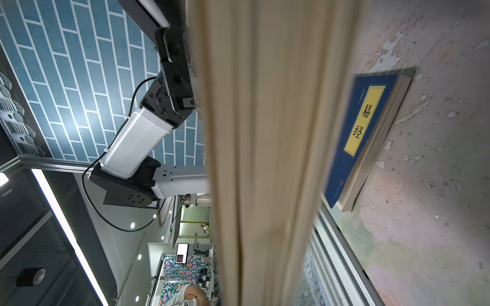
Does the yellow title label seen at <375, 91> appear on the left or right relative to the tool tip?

Right

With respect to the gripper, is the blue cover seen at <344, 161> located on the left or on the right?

Right

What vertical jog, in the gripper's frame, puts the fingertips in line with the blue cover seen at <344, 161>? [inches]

1.4 in down

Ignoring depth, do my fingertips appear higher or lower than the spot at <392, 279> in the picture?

Higher

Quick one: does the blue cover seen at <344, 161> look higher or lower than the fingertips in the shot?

Higher

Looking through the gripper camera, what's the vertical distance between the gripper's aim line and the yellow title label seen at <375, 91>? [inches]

2.4 in up

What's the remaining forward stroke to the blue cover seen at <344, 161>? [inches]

7.0 in

